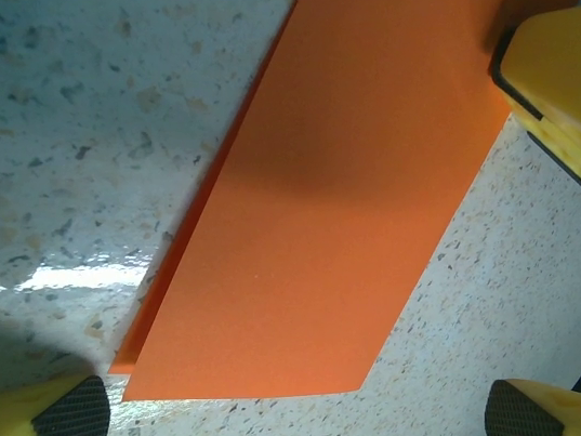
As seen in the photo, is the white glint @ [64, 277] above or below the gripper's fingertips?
above

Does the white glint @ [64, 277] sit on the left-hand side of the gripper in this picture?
yep

